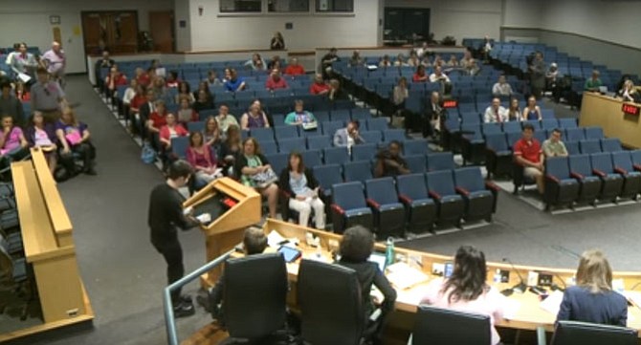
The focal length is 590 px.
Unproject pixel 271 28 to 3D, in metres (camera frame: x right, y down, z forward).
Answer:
(-1.60, -4.70, 19.16)

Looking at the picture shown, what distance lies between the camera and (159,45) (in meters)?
19.6

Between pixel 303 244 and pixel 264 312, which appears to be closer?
pixel 264 312

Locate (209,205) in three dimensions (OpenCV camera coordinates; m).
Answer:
(-0.98, 0.30, 5.22)

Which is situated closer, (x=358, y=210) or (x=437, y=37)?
(x=358, y=210)

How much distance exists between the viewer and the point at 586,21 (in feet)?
63.9

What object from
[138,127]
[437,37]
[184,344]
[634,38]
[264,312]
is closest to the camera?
[264,312]

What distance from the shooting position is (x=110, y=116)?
12977mm

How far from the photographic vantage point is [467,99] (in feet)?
40.2

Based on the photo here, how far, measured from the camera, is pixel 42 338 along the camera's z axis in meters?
4.91

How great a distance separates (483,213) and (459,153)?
2.99m

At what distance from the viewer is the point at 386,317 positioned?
157 inches

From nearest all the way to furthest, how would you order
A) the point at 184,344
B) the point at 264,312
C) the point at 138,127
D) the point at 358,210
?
the point at 264,312
the point at 184,344
the point at 358,210
the point at 138,127

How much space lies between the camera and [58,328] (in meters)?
4.94

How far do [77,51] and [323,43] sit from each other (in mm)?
7843

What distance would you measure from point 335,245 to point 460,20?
790 inches

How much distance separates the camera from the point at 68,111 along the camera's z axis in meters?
9.25

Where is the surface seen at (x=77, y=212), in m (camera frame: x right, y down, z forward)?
(-3.16, 0.52, 7.64)

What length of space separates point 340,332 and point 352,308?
8.0 inches

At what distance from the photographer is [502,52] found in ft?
65.0

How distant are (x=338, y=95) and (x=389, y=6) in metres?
11.2

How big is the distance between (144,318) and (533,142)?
20.2 feet
